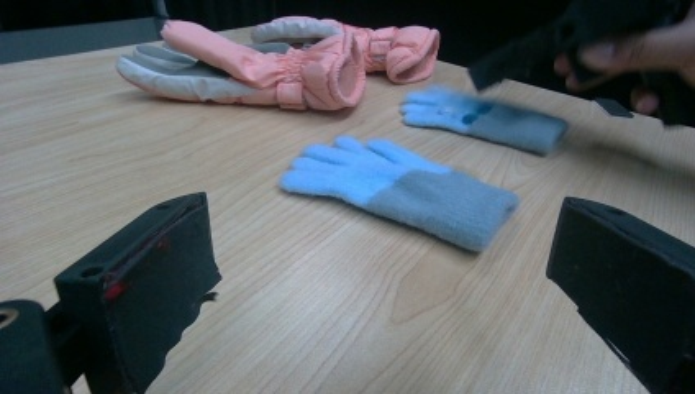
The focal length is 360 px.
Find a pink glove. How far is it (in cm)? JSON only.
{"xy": [312, 77], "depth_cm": 27.9}
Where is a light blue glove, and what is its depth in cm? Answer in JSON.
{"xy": [412, 191], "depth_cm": 19.8}
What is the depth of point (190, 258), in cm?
8.1
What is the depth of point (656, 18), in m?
0.21
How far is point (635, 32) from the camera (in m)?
0.22
